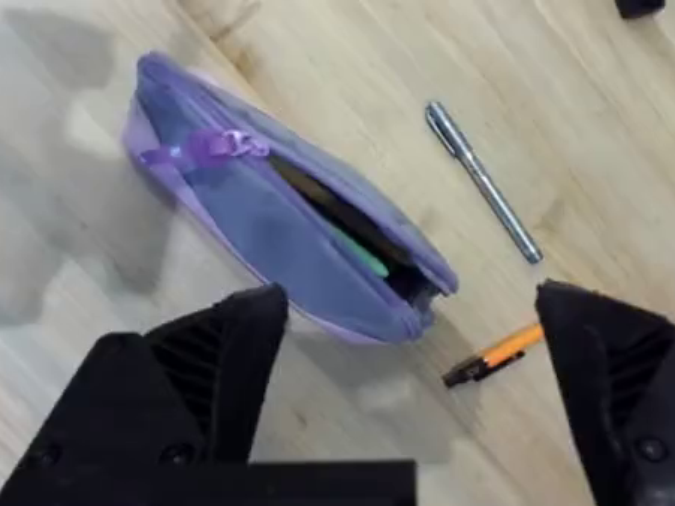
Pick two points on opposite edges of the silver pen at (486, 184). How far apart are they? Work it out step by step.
Actual span ~ 14.2 cm
Edges: (428, 104), (540, 259)
Span in pixels = sqrt((540 - 428)**2 + (259 - 104)**2) = 191 px
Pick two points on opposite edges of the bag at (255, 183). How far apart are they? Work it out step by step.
Actual span ~ 21.7 cm
Edges: (136, 89), (430, 322)
Span in pixels = sqrt((430 - 136)**2 + (322 - 89)**2) = 375 px
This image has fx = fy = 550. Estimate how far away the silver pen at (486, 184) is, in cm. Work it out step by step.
Distance = focal length * actual span / span in pixels = 550 * 14.2 / 191 = 40.9 cm
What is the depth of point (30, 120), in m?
0.332
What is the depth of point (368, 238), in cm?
30.8
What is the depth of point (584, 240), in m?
0.434
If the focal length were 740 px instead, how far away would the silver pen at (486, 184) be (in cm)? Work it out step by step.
Distance = focal length * actual span / span in pixels = 740 * 14.2 / 191 = 55.0 cm
